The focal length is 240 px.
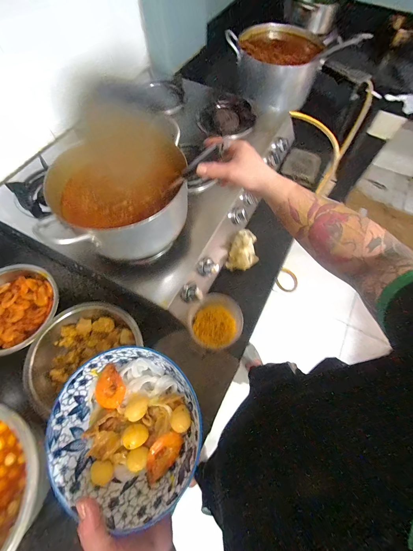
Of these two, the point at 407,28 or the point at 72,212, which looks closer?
the point at 72,212

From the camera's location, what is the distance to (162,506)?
24.3cm

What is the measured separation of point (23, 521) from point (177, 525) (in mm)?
306

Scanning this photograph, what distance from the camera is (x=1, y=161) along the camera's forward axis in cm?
68.7

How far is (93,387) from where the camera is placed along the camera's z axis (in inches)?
12.23

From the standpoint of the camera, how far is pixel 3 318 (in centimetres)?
58.5

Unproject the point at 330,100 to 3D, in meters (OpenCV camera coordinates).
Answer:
(0.624, -0.877, 1.193)

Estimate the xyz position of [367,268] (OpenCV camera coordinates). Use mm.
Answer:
(225, -10, 334)

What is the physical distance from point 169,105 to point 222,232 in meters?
0.573

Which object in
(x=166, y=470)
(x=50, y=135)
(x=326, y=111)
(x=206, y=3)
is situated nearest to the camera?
(x=166, y=470)

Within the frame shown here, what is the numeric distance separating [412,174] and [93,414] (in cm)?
271.4

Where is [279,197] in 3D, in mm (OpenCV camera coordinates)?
(116, -124, 378)

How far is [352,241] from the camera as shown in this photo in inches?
13.34

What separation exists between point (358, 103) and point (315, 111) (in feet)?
0.914

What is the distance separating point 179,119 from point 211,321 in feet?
2.428

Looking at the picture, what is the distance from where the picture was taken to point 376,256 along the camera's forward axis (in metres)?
0.327

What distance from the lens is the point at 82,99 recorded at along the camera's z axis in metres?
0.814

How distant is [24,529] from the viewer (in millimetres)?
368

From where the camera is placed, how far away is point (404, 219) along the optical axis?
195.4cm

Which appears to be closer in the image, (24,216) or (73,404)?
(73,404)

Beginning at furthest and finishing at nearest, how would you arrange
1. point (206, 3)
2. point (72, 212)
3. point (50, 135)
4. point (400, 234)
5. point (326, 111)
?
point (400, 234)
point (326, 111)
point (206, 3)
point (50, 135)
point (72, 212)

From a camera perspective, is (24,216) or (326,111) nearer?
(24,216)

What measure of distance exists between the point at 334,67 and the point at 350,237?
3.960 feet
